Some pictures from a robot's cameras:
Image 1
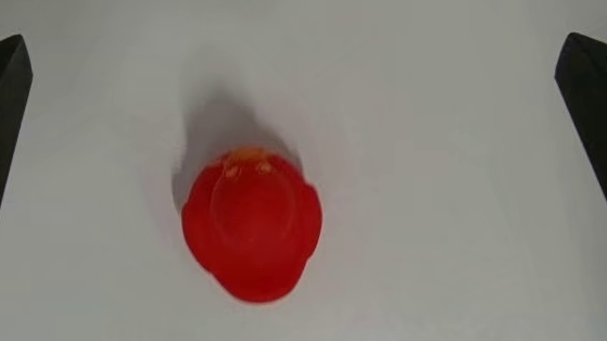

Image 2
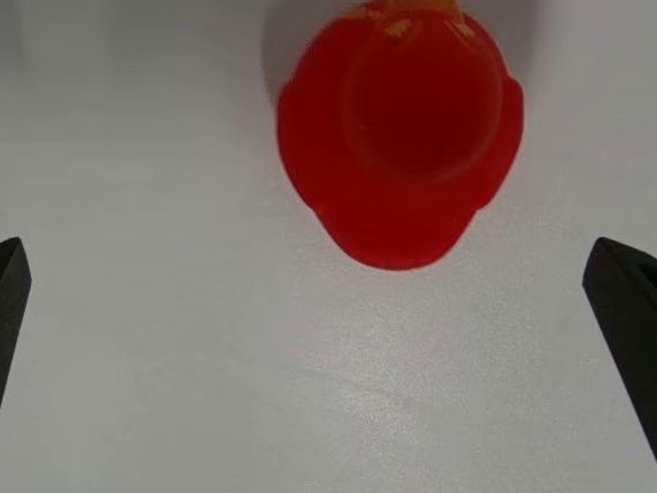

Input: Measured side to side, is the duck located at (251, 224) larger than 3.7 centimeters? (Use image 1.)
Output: yes
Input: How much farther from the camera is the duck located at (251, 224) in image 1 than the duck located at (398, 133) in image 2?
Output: 9.5 centimeters
